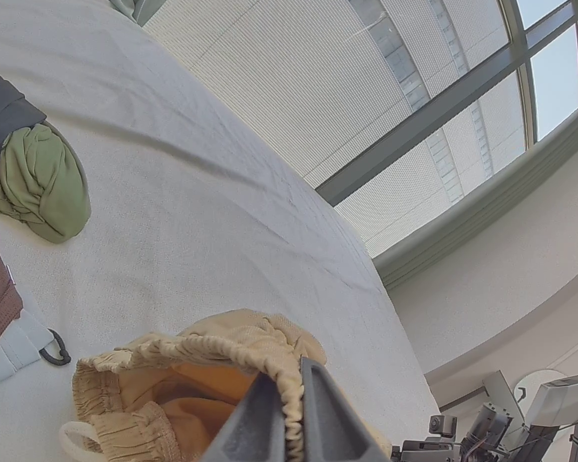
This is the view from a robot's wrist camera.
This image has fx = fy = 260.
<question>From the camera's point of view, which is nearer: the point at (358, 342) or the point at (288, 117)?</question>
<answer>the point at (358, 342)</answer>
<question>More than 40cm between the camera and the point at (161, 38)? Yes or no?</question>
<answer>yes</answer>
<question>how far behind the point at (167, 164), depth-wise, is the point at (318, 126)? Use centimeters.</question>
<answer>89.5cm</answer>
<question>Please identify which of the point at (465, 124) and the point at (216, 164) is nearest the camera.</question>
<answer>the point at (216, 164)</answer>
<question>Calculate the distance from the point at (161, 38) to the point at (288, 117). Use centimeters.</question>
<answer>70.3cm</answer>
